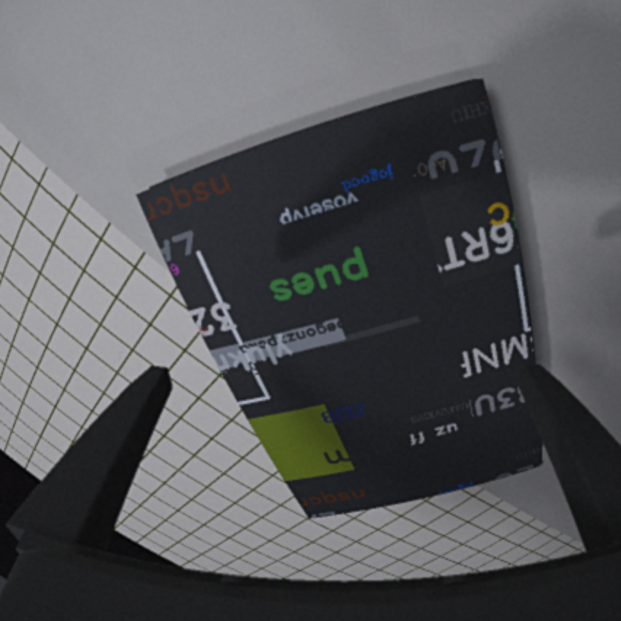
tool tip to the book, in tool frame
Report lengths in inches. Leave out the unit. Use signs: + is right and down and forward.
0.3, -0.1, 1.8

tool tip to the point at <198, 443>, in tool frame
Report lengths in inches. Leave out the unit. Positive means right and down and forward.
-3.1, 3.8, 2.3

